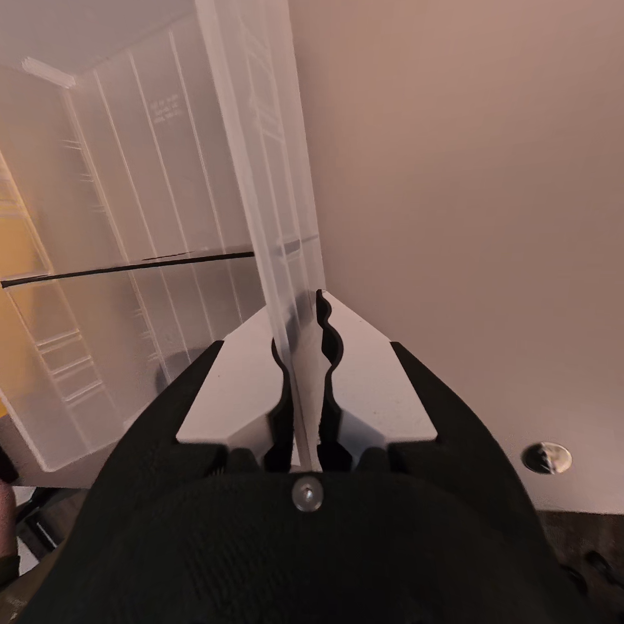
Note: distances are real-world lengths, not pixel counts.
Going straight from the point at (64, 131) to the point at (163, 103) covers eighty-eight millimetres.
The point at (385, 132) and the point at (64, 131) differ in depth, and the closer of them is the point at (385, 132).
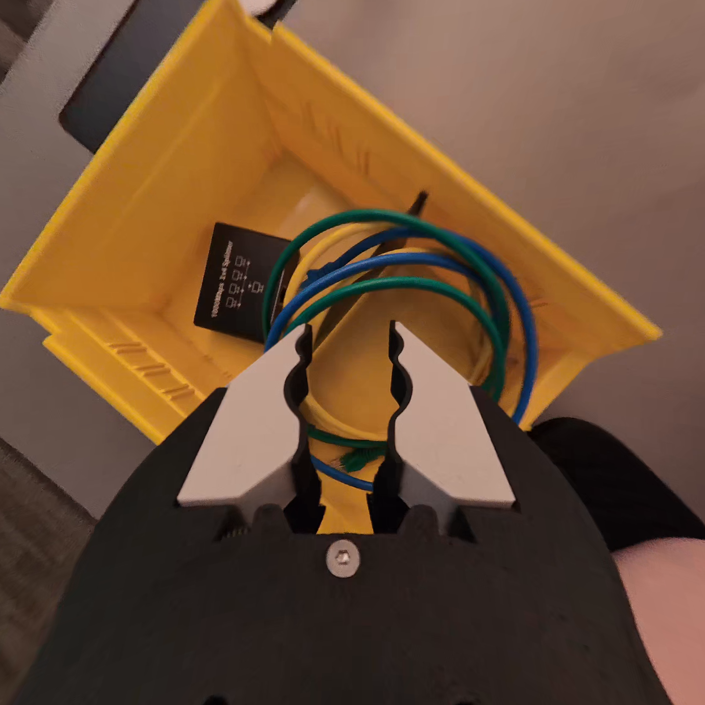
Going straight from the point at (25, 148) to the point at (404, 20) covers three hundred fifty-three millimetres.
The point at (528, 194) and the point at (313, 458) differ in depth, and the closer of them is the point at (313, 458).
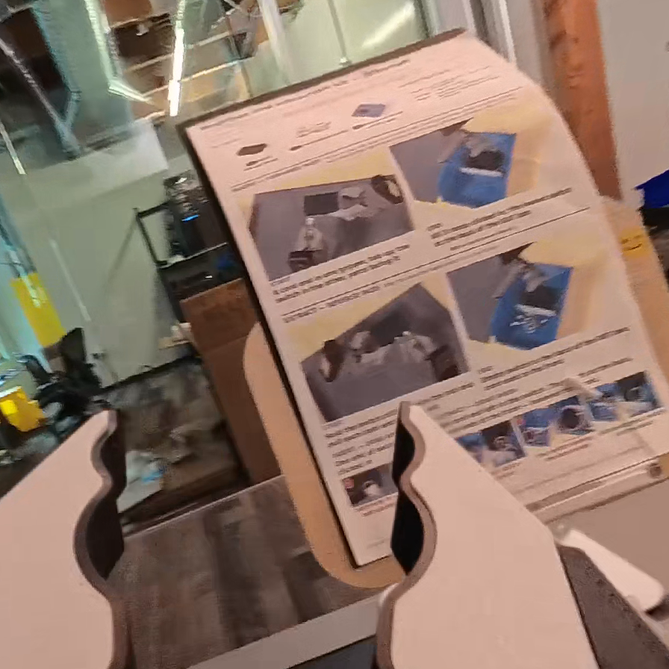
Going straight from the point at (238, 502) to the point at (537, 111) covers two thousand five hundred eleven millimetres.
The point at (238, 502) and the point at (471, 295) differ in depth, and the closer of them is the point at (471, 295).
